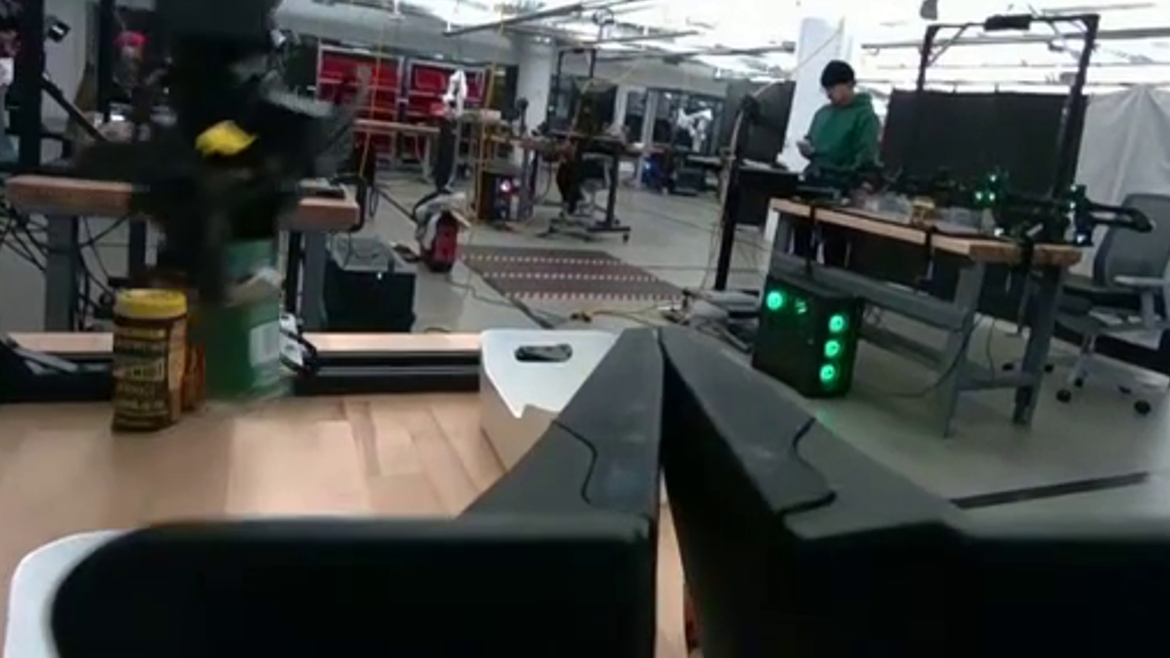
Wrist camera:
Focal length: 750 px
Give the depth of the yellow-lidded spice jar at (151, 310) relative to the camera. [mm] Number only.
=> 573
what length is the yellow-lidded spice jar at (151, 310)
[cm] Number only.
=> 11.3
